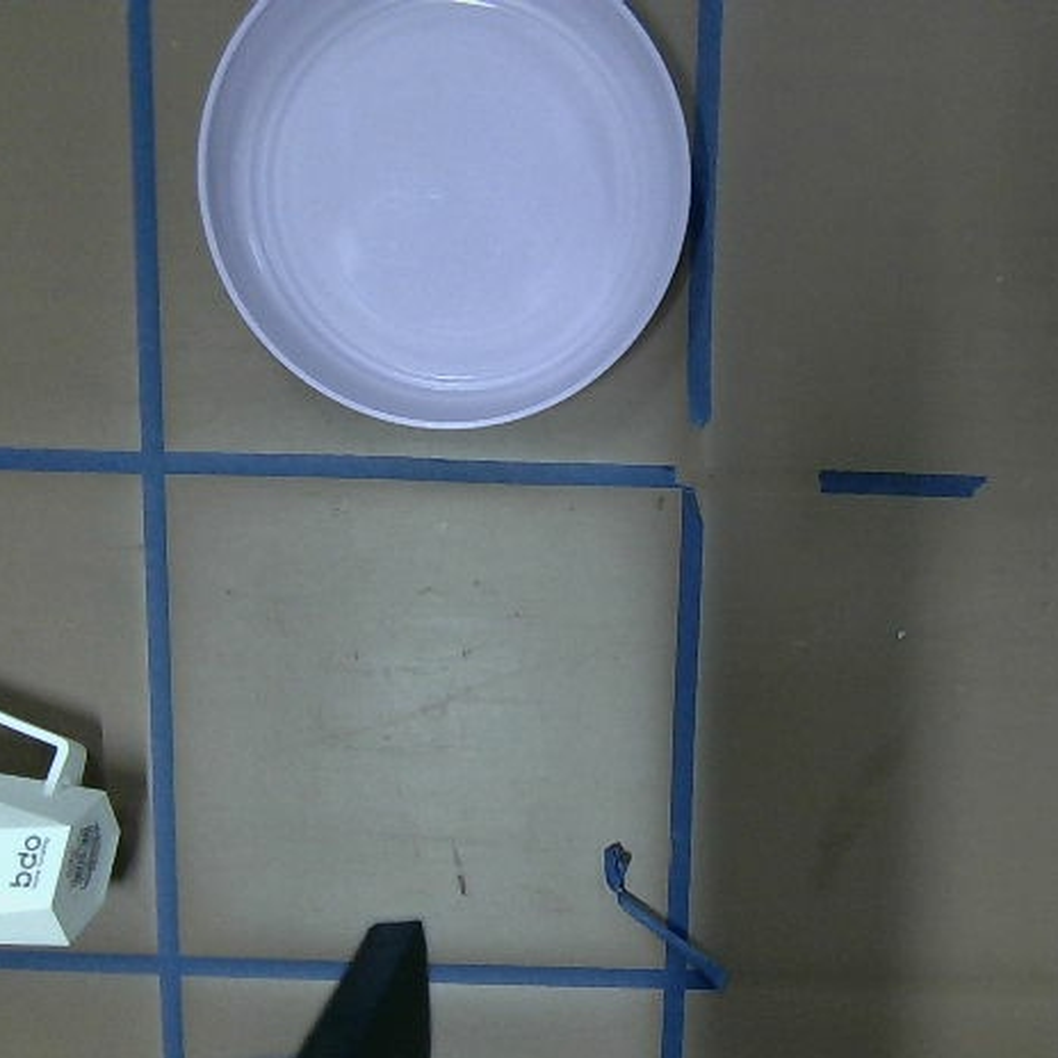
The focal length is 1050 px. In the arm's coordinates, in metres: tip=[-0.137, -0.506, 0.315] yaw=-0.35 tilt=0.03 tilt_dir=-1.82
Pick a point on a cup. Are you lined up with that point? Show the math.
Cup: pixel (7, 856)
Spot straight below the gripper: (700, 582)
Offset right in the picture ≈ -0.285 m
Offset up in the picture ≈ -0.100 m
Picture right, in the arm's axes = (cos(yaw), sin(yaw)) = (cos(-0.35), sin(-0.35)) = (0.939, -0.343)
Picture up, in the arm's axes = (-sin(yaw), cos(yaw)) = (0.343, 0.939)
Move = offset right × picture right + offset up × picture up = -0.285 × (0.939, -0.343) + (-0.100) × (0.343, 0.939) = (-0.302, 0.004) m
New position = tip + move = (-0.137, -0.506) + (-0.302, 0.004) = (-0.439, -0.502) m
Distance to move = √((-0.302)² + 0.004²) = 0.302 m
Lined up (within 0.02 m)? 0.302 ≥ 0.02, so no
